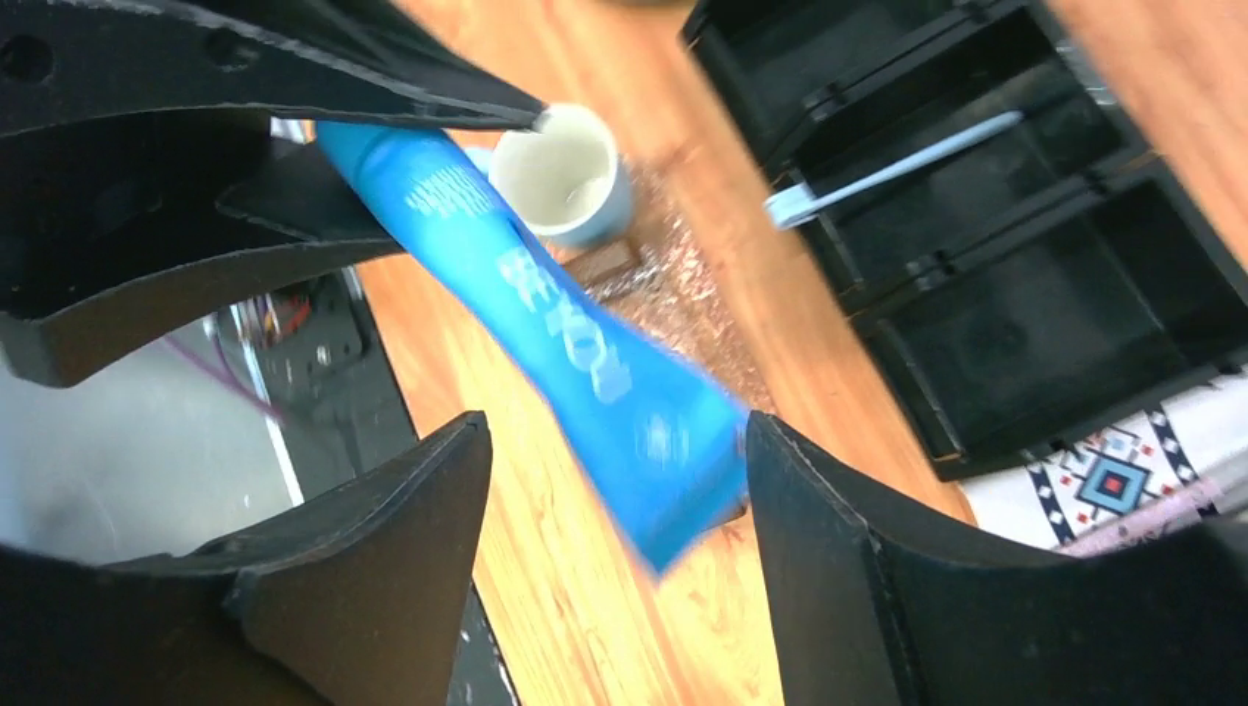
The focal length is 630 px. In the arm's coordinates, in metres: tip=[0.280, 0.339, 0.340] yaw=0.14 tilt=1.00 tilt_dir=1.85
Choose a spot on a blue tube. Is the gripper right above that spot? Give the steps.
Blue tube: pixel (652, 422)
Going straight down, the gripper lands at: (592, 425)
Gap right in the picture ~ 0.014 m
Gap up in the picture ~ 0.001 m
Picture right, in the arm's axes = (cos(yaw), sin(yaw)) = (cos(0.14), sin(0.14)) = (0.990, 0.140)
Picture up, in the arm's axes = (-sin(yaw), cos(yaw)) = (-0.140, 0.990)
Move = gap right * picture right + gap up * picture up = 0.014 * (0.990, 0.140) + 0.001 * (-0.140, 0.990) = (0.014, 0.003) m
Target = tip + move = (0.280, 0.339) + (0.014, 0.003) = (0.294, 0.342) m
Length of the move = sqrt(0.014**2 + 0.003**2) = 0.014 m
Lined up (within 0.02 m)? 0.014 < 0.02, so yes
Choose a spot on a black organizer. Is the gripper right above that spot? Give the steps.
Black organizer: pixel (1038, 280)
Going straight down, the gripper lands at: (592, 425)
Gap right in the picture ~ 0.224 m
Gap up in the picture ~ 0.092 m
Picture right, in the arm's axes = (cos(yaw), sin(yaw)) = (cos(0.14), sin(0.14)) = (0.990, 0.140)
Picture up, in the arm's axes = (-sin(yaw), cos(yaw)) = (-0.140, 0.990)
Move = gap right * picture right + gap up * picture up = 0.224 * (0.990, 0.140) + 0.092 * (-0.140, 0.990) = (0.209, 0.122) m
Target = tip + move = (0.280, 0.339) + (0.209, 0.122) = (0.489, 0.461) m
Length of the move = sqrt(0.209**2 + 0.122**2) = 0.242 m
Lined up (within 0.02 m)? 0.242 >= 0.02, so no
